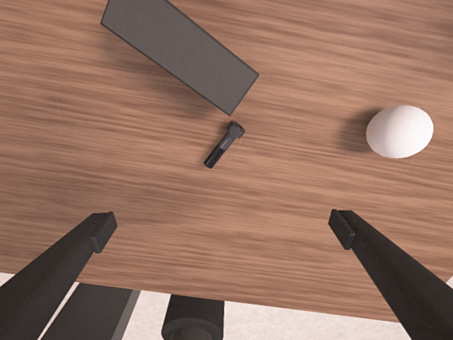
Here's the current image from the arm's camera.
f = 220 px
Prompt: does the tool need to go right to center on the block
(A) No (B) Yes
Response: (A)

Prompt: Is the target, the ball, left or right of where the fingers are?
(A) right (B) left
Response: (A)

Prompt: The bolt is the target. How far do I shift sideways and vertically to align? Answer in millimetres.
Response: 2 mm to the right and 4 mm up.

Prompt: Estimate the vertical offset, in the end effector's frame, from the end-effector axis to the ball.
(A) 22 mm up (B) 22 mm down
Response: (A)

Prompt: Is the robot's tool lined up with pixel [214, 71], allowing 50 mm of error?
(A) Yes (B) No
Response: (B)

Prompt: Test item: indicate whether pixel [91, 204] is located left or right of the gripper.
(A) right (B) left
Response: (B)

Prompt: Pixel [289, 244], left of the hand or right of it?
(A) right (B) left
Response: (A)

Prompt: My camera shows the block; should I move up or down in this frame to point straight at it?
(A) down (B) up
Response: (B)

